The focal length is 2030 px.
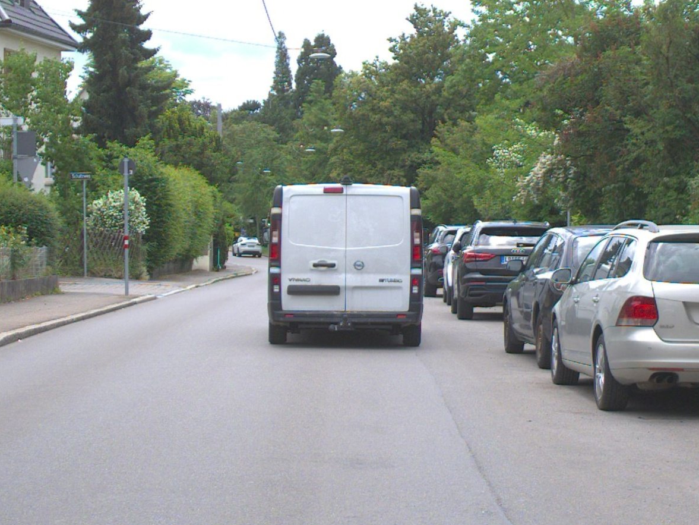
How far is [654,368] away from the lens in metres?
15.2

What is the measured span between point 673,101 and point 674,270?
20687 millimetres

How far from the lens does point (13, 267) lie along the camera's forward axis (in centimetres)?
3680

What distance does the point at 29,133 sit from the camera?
56.8 metres

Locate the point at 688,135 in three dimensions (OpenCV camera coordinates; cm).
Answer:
(588, -220, 3529)

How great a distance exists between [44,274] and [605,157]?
11.3 meters

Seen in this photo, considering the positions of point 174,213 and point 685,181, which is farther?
point 174,213

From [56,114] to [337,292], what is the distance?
3448cm

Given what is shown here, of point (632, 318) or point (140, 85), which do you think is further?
point (140, 85)

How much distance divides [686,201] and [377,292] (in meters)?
13.4

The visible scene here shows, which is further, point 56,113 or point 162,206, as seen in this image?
point 162,206

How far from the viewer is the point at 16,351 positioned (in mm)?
23942

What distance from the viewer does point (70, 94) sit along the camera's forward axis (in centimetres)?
5752

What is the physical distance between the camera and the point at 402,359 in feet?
72.5

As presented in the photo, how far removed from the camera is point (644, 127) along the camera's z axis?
114 feet

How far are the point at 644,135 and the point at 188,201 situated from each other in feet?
92.7

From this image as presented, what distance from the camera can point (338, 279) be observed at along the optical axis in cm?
2329

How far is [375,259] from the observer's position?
23304 millimetres

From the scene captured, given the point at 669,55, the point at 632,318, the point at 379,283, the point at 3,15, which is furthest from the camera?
the point at 3,15

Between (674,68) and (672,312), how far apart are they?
66.1 feet

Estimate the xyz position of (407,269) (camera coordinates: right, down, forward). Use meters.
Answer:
(0.66, 0.08, 23.31)

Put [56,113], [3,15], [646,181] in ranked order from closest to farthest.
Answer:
[646,181], [56,113], [3,15]

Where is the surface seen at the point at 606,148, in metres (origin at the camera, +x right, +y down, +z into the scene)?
(4.93, -2.17, 39.06)
